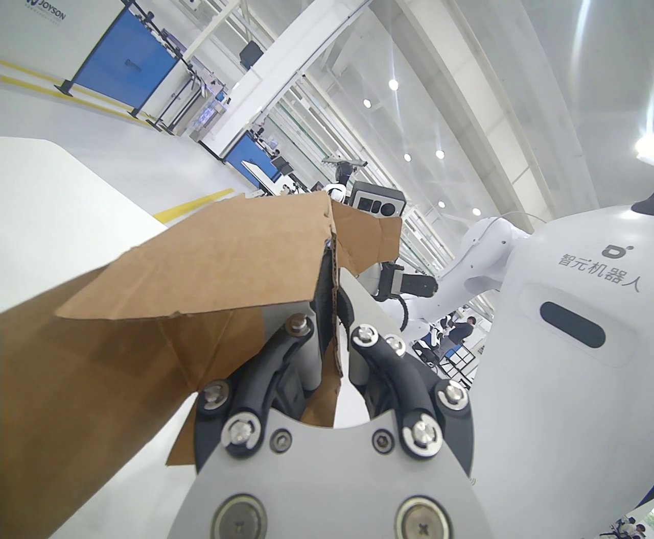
The point at (152, 186) appears at a camera distance of 2.384 m.
In this photo, of the point at (278, 416) and the point at (262, 5), the more distant one is the point at (262, 5).
The point at (151, 476) has a depth from the camera of 0.221 m.
